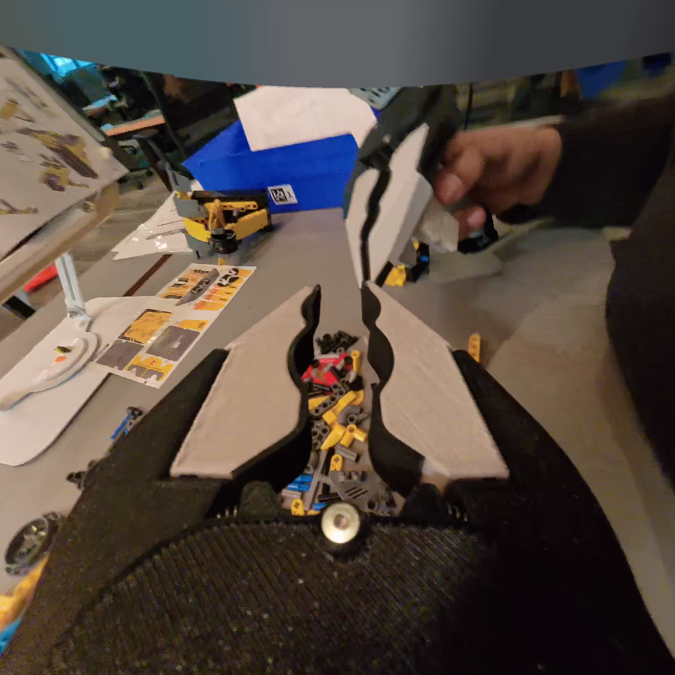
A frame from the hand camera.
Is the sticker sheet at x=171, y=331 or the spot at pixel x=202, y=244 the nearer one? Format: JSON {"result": "sticker sheet at x=171, y=331"}
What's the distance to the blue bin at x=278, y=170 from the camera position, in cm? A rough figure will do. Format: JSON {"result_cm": 45}
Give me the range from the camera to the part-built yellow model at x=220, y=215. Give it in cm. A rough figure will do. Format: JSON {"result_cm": 41}
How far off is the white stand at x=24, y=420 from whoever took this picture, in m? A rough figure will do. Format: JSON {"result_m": 0.35}
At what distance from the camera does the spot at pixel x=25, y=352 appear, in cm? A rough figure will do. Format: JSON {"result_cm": 44}
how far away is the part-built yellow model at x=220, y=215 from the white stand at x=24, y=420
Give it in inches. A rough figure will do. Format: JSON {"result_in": 12}
